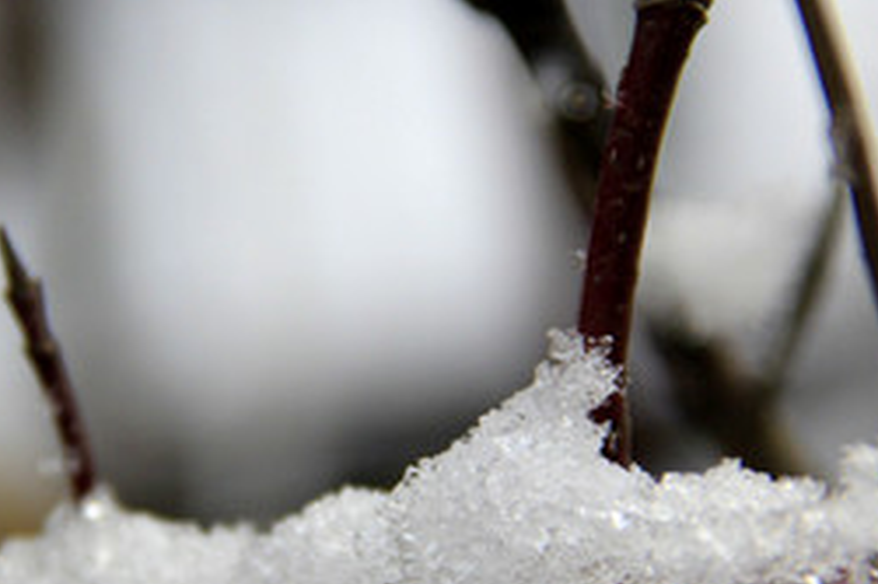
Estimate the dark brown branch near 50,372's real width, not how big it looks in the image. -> 0.3 centimetres
